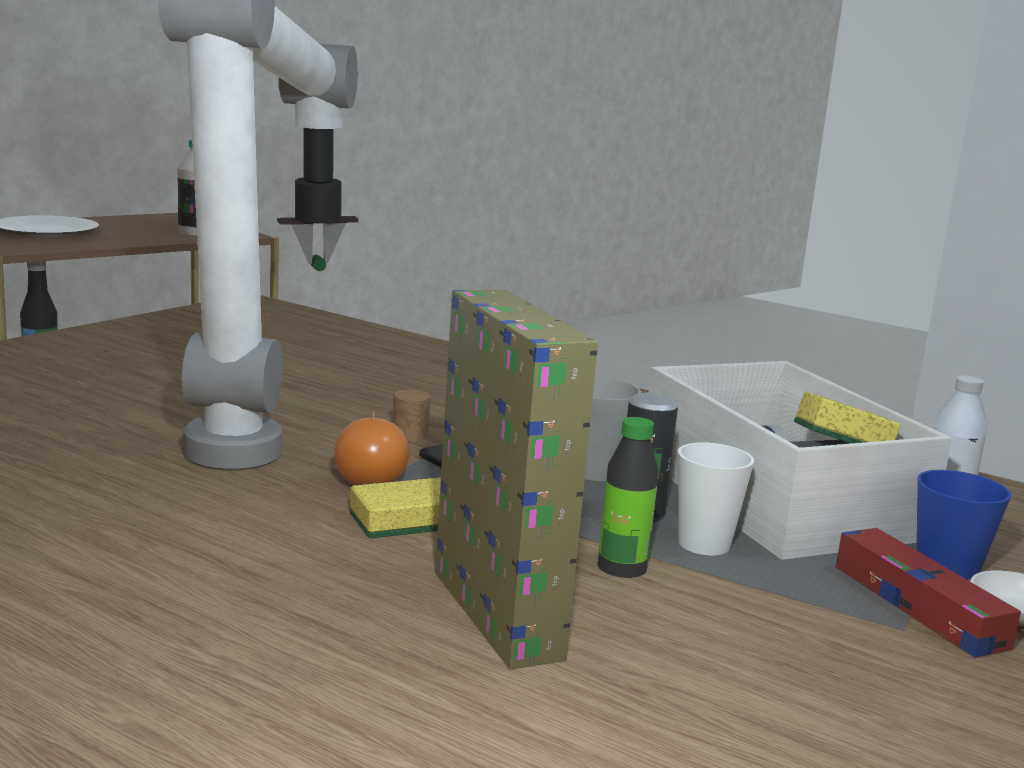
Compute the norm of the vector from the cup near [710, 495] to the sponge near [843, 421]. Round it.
~0.2 metres
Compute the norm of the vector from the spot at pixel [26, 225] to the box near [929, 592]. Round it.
~1.7 metres
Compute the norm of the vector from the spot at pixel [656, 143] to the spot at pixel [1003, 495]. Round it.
~4.2 metres
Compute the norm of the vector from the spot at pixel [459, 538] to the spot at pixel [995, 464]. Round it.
~1.7 metres
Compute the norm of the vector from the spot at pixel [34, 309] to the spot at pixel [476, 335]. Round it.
~1.3 metres
